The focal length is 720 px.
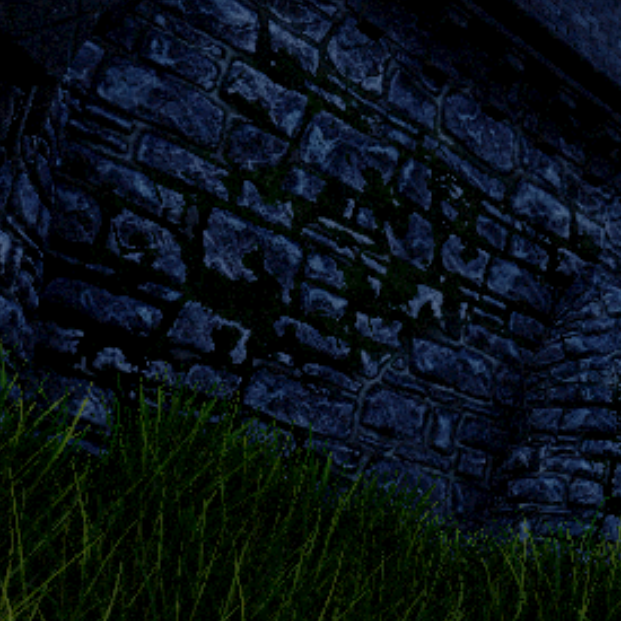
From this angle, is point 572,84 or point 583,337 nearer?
point 583,337

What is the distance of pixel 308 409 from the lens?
26.6 feet

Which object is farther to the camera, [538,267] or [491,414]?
[538,267]

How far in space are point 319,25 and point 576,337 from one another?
499cm

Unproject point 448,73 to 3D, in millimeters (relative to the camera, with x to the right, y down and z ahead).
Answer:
(1818, -2981, 9600)

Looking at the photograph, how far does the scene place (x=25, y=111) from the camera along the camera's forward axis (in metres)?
5.41

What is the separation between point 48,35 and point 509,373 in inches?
267

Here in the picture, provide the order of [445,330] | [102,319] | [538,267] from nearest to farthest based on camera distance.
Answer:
1. [102,319]
2. [445,330]
3. [538,267]

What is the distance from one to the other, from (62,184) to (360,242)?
3.18 meters

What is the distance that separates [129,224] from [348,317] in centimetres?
251

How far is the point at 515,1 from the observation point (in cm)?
987

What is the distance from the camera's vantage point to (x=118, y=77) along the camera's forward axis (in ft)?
26.0

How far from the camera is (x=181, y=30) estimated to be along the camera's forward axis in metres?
8.31

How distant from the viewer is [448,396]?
8978 mm

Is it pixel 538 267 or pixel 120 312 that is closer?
pixel 120 312

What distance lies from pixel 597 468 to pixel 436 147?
15.1 ft

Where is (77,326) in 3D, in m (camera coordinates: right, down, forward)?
(-2.11, 0.20, 7.27)

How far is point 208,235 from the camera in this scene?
26.3ft

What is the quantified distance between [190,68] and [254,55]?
2.55 feet

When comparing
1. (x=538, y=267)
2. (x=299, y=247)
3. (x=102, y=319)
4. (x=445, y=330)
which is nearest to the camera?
(x=102, y=319)

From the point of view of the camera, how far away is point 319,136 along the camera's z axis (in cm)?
882

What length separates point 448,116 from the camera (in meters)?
9.75

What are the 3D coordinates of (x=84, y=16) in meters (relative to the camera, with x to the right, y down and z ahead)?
(-1.26, -1.67, 4.82)
